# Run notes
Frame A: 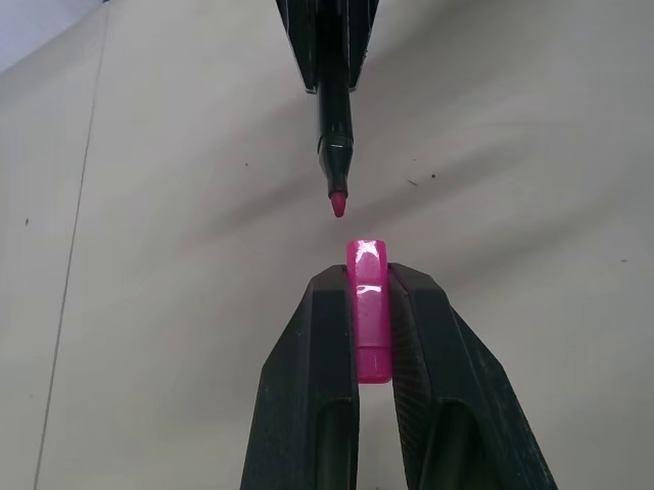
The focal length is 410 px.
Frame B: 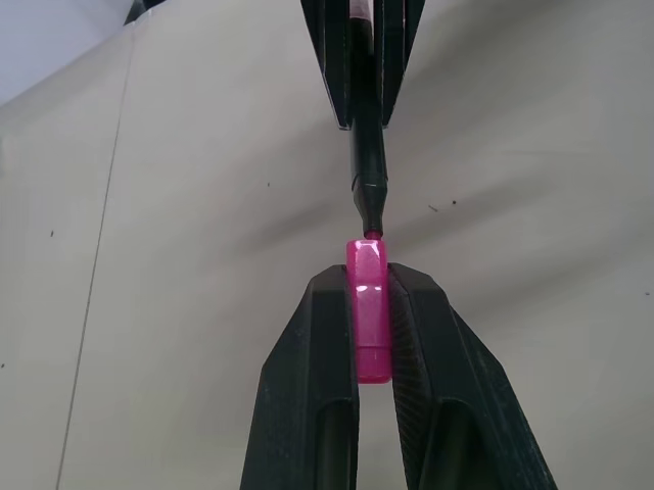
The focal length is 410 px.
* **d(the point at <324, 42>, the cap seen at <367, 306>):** 72 millimetres.
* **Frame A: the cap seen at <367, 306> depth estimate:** 89 millimetres.
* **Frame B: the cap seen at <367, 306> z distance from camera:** 90 millimetres.
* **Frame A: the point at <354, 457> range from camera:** 63 millimetres.
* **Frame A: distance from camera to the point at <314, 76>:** 128 millimetres.
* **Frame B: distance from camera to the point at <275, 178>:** 247 millimetres.
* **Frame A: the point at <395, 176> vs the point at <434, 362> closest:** The point at <434, 362>.
